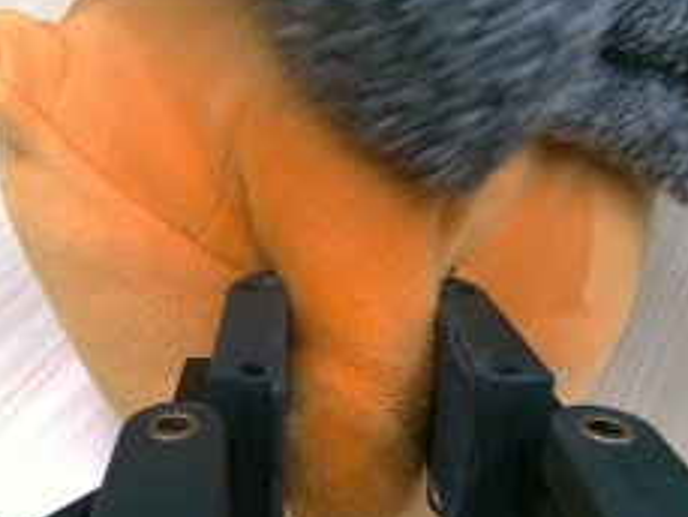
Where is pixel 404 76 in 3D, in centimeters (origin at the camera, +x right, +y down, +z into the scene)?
(0.8, -2.6, 9.6)

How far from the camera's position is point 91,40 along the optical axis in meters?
0.10

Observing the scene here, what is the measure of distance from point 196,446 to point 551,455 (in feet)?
0.12

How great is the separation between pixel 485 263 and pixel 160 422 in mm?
59

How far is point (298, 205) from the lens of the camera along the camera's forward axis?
0.293 feet

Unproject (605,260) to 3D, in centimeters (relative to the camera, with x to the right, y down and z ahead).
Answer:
(4.4, 0.0, 11.3)

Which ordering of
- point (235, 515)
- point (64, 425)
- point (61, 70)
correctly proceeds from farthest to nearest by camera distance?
point (64, 425) → point (61, 70) → point (235, 515)

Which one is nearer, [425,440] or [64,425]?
[425,440]

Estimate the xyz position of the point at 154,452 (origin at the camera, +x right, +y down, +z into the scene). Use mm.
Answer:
(-19, 20, 64)

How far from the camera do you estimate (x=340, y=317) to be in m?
0.09

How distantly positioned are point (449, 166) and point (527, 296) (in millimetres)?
35

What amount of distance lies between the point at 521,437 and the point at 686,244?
0.16m

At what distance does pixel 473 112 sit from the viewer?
0.322 ft

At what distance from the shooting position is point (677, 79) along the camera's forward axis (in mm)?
120

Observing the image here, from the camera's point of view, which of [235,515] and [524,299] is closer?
[235,515]

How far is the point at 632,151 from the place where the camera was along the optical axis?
123 mm

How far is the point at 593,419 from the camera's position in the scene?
0.238ft

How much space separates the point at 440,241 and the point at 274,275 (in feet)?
0.08

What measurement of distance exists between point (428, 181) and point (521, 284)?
0.106 feet

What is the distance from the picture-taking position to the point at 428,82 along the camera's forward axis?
0.10 meters

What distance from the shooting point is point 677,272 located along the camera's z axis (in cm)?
20.6

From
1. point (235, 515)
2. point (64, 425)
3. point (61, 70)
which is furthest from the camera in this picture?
point (64, 425)
